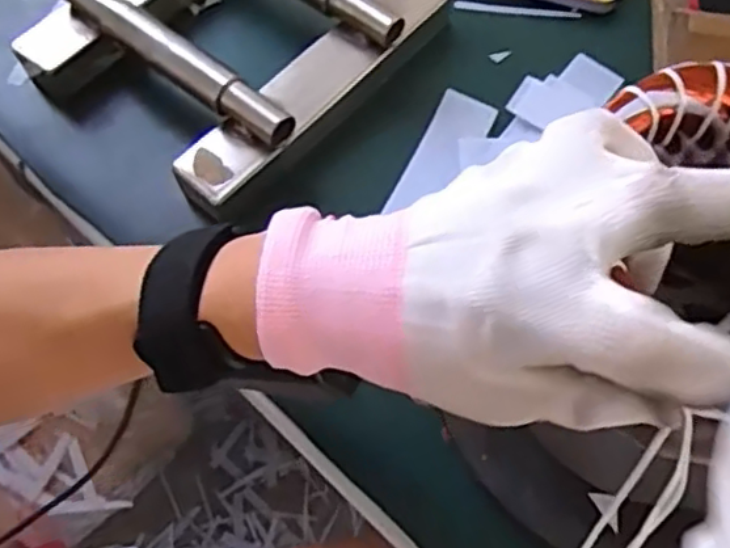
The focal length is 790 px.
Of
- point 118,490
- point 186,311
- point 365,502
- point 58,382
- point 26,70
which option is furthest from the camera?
point 118,490

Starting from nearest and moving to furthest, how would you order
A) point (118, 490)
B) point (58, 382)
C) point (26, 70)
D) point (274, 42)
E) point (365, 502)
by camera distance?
1. point (58, 382)
2. point (365, 502)
3. point (26, 70)
4. point (274, 42)
5. point (118, 490)

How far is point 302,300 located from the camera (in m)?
0.25

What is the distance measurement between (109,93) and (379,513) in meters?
0.29

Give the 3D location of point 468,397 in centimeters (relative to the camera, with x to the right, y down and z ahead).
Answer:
(3.3, 3.9, 24.7)

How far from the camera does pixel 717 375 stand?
189 mm

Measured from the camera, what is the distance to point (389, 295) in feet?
0.80

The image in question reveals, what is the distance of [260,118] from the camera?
41.1 cm

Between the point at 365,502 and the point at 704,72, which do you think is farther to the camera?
the point at 365,502

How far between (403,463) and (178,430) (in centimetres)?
53.7

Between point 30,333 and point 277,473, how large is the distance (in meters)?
0.82

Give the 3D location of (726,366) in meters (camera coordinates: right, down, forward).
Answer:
(0.088, 0.022, 0.189)

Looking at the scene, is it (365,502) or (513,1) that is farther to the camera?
(513,1)

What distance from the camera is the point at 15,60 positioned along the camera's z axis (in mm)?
480

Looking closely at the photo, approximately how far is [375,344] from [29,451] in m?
0.72

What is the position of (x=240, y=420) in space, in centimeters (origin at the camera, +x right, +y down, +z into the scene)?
(-16.9, 19.9, 109.5)

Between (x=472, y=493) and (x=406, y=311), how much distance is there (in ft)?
0.52

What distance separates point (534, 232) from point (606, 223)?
0.075ft

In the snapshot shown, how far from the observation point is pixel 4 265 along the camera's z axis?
12.50 inches

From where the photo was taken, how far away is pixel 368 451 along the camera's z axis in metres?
0.37

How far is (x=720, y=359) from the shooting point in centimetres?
18.9

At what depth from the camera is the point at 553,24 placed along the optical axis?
487 millimetres

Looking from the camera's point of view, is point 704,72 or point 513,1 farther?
point 513,1
